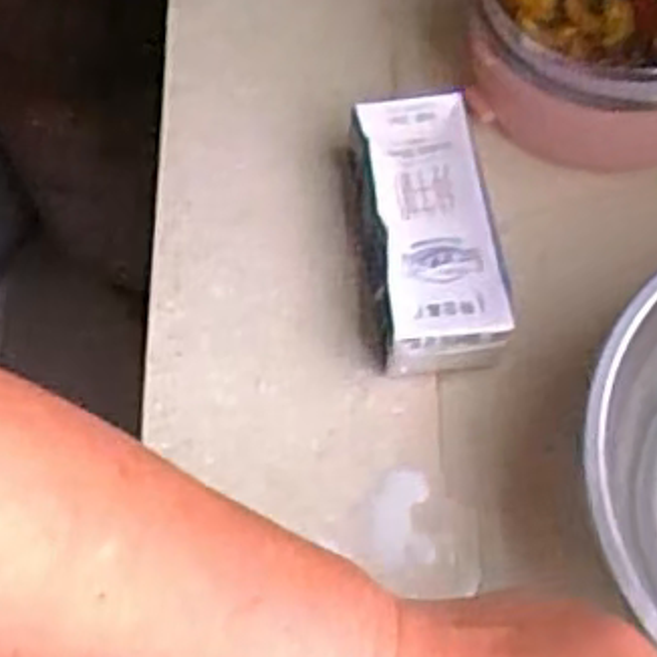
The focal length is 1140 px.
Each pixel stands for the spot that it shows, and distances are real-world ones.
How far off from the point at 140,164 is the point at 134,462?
941 mm

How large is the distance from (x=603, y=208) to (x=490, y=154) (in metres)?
0.063

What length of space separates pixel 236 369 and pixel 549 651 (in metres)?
0.233

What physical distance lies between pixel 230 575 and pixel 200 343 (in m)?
0.229

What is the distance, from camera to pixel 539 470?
50.2cm

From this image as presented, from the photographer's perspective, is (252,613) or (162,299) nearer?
(252,613)

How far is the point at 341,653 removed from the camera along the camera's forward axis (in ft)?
1.042

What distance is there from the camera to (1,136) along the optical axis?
120.1cm

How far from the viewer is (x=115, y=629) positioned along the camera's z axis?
11.71 inches

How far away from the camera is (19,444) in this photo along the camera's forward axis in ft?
0.971

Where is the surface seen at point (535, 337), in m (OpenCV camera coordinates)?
(0.096, 0.004, 0.527)

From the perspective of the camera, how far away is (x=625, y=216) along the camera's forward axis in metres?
0.546

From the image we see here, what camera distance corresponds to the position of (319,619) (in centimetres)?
32.0

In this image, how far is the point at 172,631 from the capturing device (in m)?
0.303

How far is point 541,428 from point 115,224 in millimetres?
855

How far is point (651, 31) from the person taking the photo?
54.1cm

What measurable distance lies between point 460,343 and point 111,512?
0.226 m

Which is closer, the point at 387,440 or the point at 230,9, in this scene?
the point at 387,440

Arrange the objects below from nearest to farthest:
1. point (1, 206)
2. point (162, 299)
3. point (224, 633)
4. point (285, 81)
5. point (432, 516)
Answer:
1. point (224, 633)
2. point (432, 516)
3. point (162, 299)
4. point (285, 81)
5. point (1, 206)

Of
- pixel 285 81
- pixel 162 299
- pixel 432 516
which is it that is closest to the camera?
pixel 432 516

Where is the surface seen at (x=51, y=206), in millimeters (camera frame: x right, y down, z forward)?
(-303, -134, 1269)

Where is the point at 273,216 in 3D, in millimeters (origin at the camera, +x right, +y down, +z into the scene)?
(-27, -55, 559)
